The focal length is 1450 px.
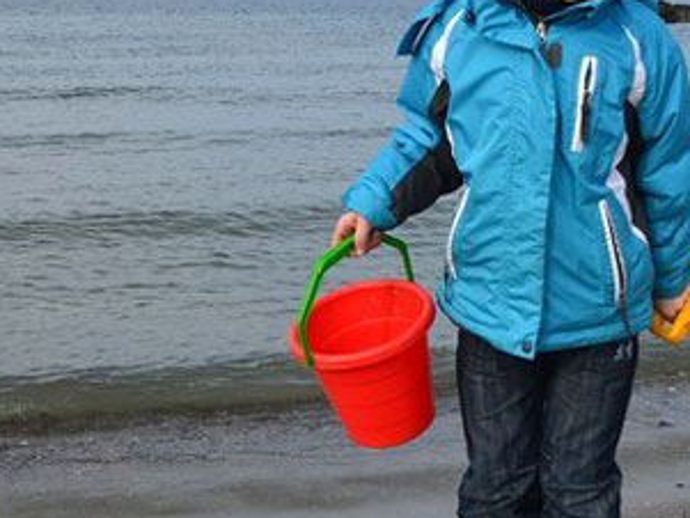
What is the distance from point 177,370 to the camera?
8.88 metres

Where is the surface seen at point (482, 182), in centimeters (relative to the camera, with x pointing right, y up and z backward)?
(31, 18, -331)

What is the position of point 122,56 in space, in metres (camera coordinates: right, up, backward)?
(-6.39, 5.91, -44.05)

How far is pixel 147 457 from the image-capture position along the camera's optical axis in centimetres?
713

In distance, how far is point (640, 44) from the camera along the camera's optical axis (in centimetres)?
327

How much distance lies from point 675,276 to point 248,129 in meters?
20.4

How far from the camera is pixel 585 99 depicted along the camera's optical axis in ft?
10.5

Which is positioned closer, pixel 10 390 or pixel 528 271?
pixel 528 271

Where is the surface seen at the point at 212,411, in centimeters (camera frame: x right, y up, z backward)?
(-71, -83, -810)

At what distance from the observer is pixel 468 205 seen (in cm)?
336

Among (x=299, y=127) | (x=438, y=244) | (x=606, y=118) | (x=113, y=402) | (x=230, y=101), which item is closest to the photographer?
(x=606, y=118)

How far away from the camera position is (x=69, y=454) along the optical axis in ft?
23.8

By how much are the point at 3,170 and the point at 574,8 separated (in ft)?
52.7

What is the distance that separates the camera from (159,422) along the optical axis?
7913 millimetres

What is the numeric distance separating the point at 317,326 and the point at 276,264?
879 cm

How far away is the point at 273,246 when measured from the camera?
13453 mm

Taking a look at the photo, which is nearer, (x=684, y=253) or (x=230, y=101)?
(x=684, y=253)

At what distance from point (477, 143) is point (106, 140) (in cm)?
1895

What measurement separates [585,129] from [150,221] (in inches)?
460

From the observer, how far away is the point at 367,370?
345 cm

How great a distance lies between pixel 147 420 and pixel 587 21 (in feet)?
17.0

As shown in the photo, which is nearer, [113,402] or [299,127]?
[113,402]

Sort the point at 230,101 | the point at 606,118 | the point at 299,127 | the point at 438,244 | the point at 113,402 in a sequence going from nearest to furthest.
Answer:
1. the point at 606,118
2. the point at 113,402
3. the point at 438,244
4. the point at 299,127
5. the point at 230,101
